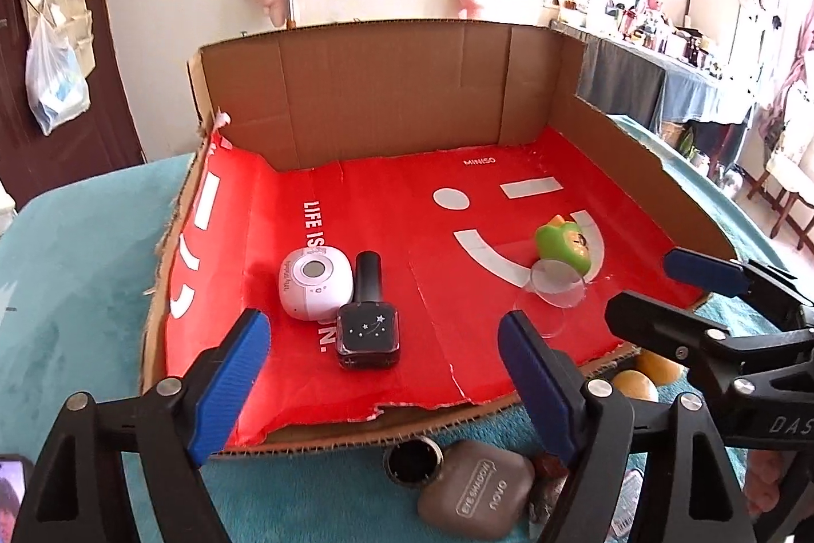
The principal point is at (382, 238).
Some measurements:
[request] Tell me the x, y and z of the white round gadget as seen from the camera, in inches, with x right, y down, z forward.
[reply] (-1.5, 1.4, 8.0)
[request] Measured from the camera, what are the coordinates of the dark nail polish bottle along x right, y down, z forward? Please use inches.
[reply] (-0.3, 2.1, 7.5)
